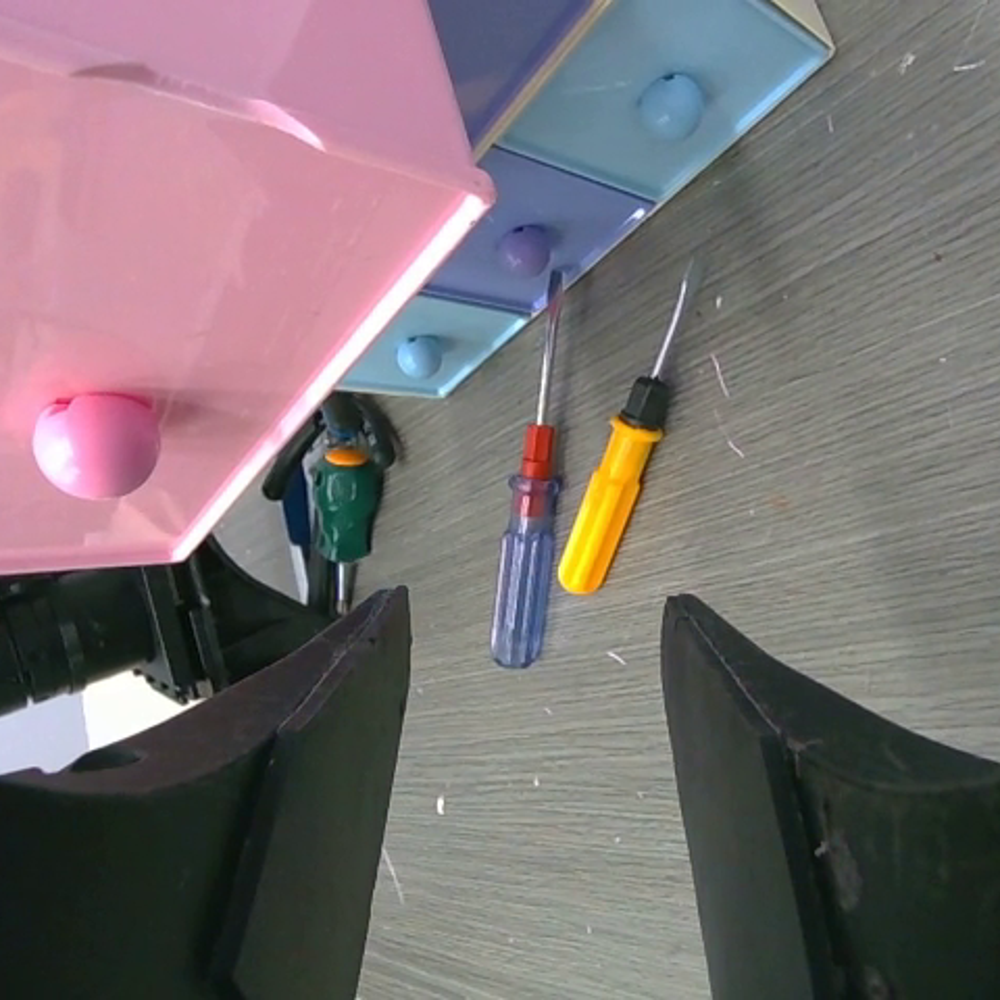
> Which way should the camera pan to bring the pink drawer near (184, 248) to the middle of the frame: left or right?
Left.
> Is more or less of the pink knob found on the photo's left half than on its right half?
More.
